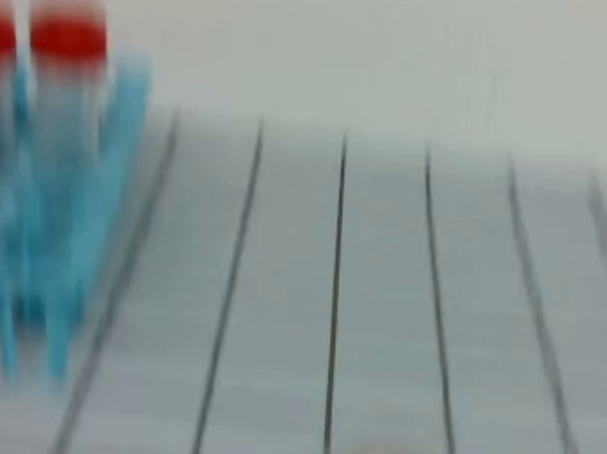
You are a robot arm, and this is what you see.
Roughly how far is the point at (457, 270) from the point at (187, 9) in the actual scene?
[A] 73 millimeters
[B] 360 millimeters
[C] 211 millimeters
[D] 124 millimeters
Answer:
[C] 211 millimeters
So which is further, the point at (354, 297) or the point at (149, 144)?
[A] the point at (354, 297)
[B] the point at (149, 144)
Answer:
[B] the point at (149, 144)
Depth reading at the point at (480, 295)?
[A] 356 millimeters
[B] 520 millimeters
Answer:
[B] 520 millimeters
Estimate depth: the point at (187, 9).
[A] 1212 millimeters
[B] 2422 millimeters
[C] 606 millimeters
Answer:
[C] 606 millimeters
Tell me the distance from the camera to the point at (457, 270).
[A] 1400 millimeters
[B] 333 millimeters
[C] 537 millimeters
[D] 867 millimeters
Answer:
[C] 537 millimeters
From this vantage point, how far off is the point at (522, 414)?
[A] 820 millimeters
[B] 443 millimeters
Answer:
[B] 443 millimeters
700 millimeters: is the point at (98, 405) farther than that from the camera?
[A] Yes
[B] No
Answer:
[B] No
